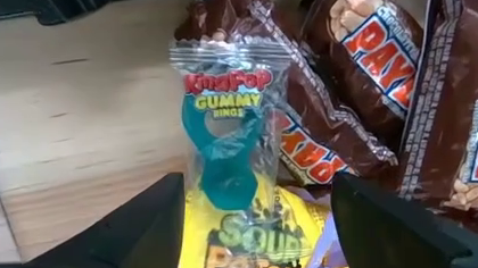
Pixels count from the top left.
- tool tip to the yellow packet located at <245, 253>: 38 mm.
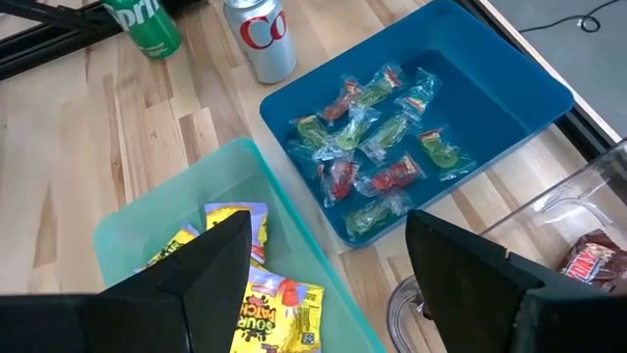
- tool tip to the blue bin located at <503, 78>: 350 mm.
